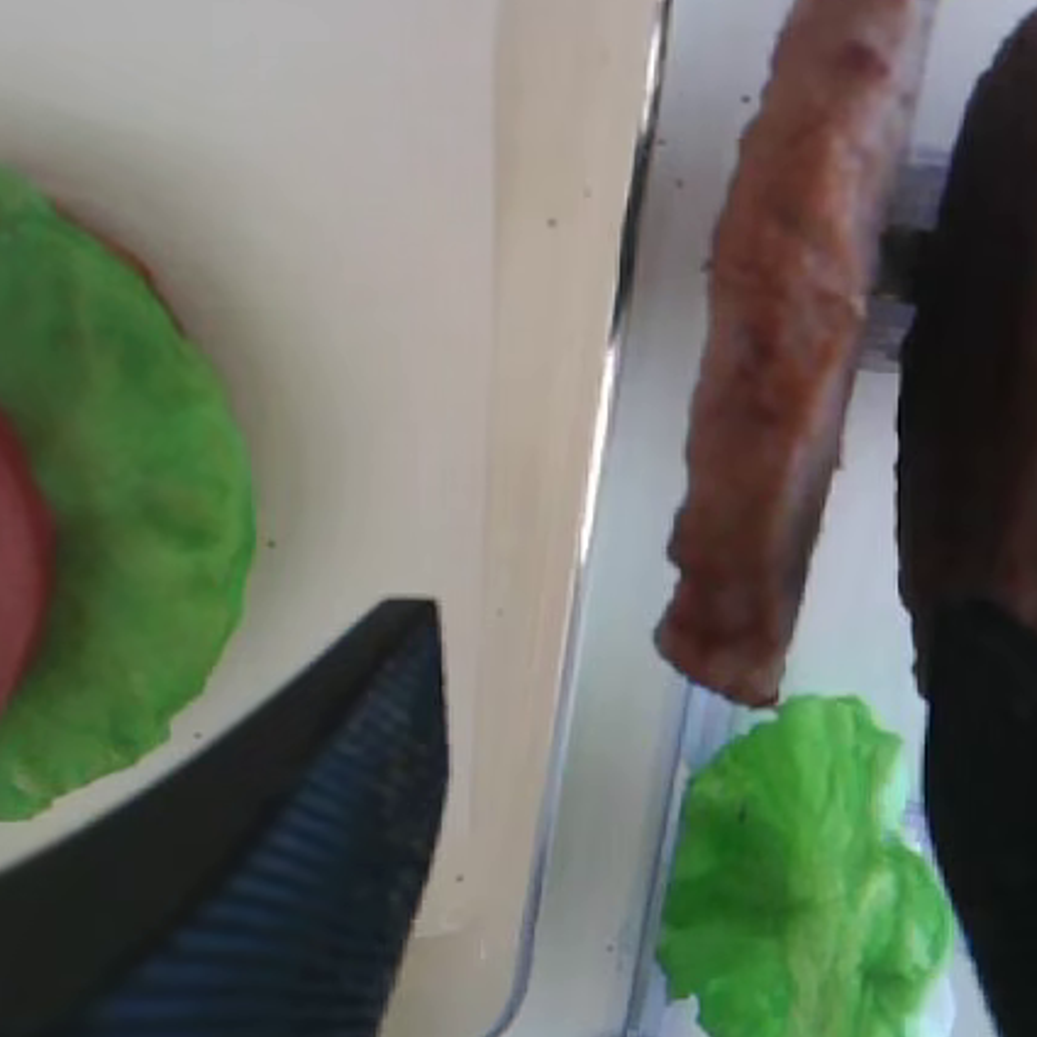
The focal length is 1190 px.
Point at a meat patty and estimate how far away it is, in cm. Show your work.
Position in the image: (823, 142)
Opposite edges: (711, 306), (859, 339)
Size in the image = √((859 − 711)² + (339 − 306)²) = 152 px
True size ≈ 1.5 cm
Distance = focal length × true size ÷ size in the image = 1190 × 1.5 ÷ 152 = 11.7 cm
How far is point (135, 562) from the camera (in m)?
0.201
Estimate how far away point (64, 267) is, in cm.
18.4
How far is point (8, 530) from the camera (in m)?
0.192
